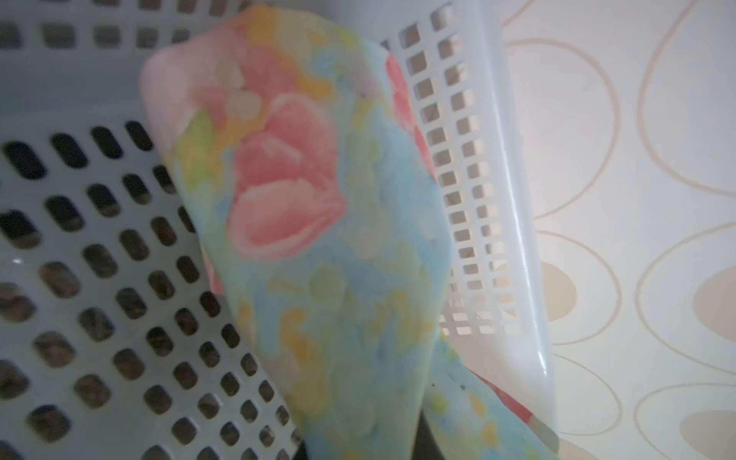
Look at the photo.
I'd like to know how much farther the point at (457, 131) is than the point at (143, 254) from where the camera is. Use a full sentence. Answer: How much farther the point at (457, 131) is than the point at (143, 254) from the camera: 41 mm.
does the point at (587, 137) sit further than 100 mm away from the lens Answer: yes
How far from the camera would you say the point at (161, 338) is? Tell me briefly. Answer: The depth of the point at (161, 338) is 94 mm.
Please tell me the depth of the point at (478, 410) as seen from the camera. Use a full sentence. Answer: Measured from the camera, the point at (478, 410) is 69 mm away.
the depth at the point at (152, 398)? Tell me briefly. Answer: The point at (152, 398) is at a depth of 91 mm.
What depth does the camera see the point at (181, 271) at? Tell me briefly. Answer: The depth of the point at (181, 271) is 101 mm.
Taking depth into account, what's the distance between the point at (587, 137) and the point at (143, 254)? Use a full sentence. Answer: Taking depth into account, the point at (587, 137) and the point at (143, 254) are 215 mm apart.
